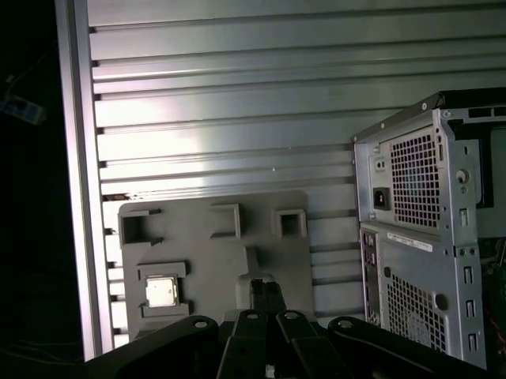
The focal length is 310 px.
Q: Check whether the width of the cpu seen at <162, 293> is under 3 inches.
A: yes
Q: How far is the computer case seen at <427, 261> from the cpu seen at <162, 293>?
A: approx. 11 inches
Q: Which sits closer to the camera, the computer case seen at <427, 261> or the grey tray seen at <207, 268>, in this frame?
A: the computer case
